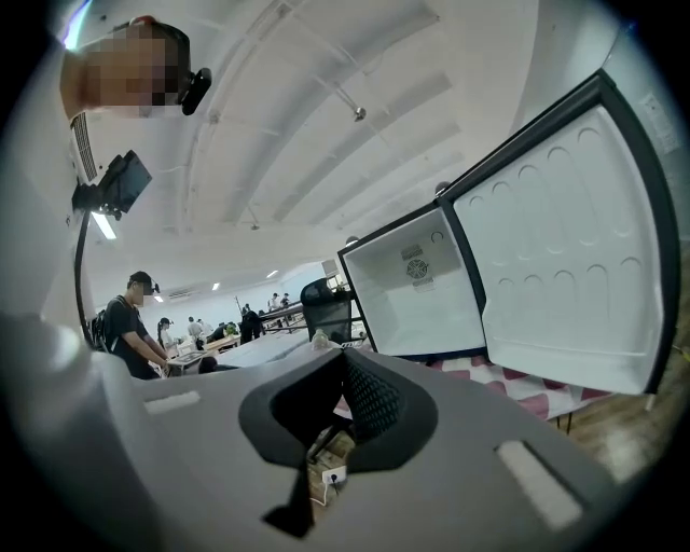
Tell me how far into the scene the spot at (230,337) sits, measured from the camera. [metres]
2.92
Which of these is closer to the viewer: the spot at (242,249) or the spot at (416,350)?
spot at (416,350)
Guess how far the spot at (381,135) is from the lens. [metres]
2.68
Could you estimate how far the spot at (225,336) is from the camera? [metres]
3.09
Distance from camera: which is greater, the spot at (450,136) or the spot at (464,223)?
spot at (450,136)
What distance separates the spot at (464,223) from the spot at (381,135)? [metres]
3.59
